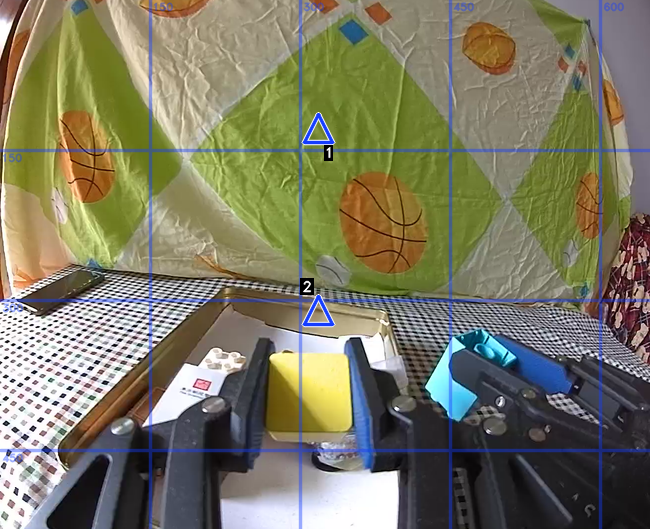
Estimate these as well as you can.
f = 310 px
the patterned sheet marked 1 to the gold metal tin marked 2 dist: 26.0 centimeters.
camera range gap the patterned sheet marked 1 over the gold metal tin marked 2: 6.2 centimeters.
